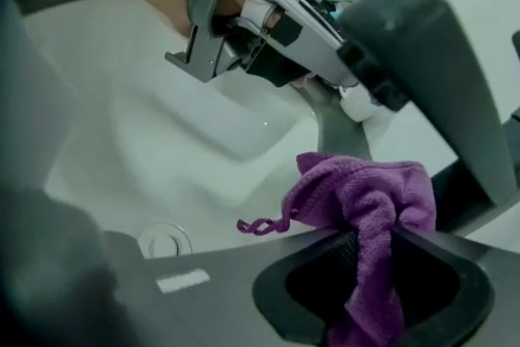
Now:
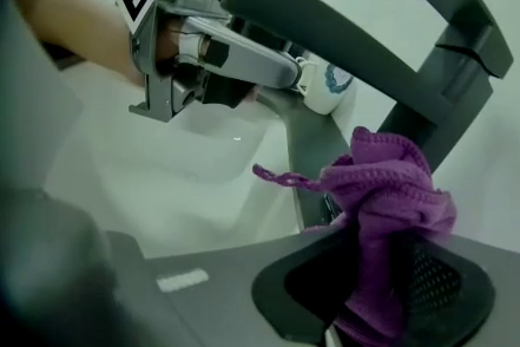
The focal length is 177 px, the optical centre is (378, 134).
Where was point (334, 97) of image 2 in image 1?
[370, 108]
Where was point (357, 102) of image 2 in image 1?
[394, 123]
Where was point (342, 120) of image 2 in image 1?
[373, 135]
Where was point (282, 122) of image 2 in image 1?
[314, 115]
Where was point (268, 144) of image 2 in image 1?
[297, 134]
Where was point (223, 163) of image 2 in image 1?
[245, 139]
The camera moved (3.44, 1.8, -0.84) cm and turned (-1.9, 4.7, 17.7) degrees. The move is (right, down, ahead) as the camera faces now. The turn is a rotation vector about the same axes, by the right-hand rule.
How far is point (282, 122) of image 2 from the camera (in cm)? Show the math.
Match in image 1: (314, 115)
Lens distortion: too large to triangulate
Estimated depth ≈ 25.9 cm
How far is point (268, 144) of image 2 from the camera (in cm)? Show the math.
Match in image 1: (297, 134)
Lens distortion: too large to triangulate
Estimated depth ≈ 24.4 cm
